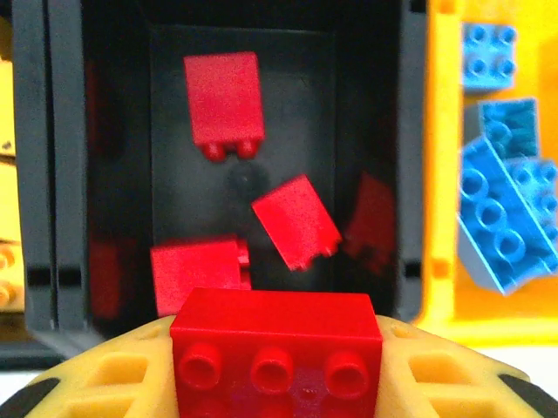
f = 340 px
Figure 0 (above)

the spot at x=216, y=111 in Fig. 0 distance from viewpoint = 15 cm
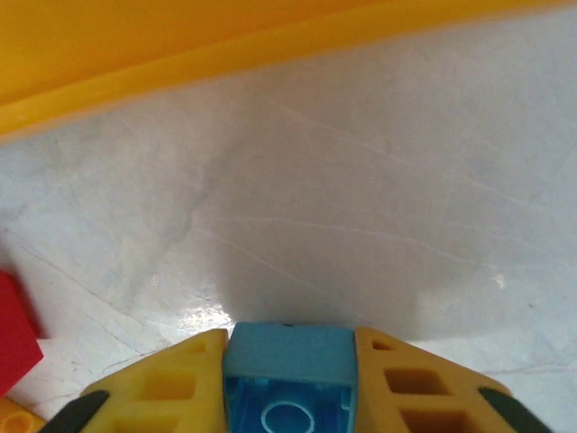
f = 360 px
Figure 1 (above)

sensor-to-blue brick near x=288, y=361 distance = 8 cm
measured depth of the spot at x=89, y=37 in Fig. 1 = 8 cm
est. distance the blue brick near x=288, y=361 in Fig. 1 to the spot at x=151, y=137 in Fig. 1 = 6 cm
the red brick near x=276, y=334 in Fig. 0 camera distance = 7 cm
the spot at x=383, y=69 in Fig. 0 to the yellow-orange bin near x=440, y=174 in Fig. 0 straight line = 4 cm
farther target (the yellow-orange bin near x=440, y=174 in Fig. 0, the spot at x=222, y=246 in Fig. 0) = The spot at x=222, y=246 in Fig. 0
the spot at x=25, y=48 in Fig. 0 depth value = 10 cm
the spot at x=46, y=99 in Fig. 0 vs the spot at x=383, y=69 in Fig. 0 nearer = The spot at x=46, y=99 in Fig. 0
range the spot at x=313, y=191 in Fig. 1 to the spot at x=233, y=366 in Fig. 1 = 4 cm
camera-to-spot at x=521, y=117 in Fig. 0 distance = 18 cm
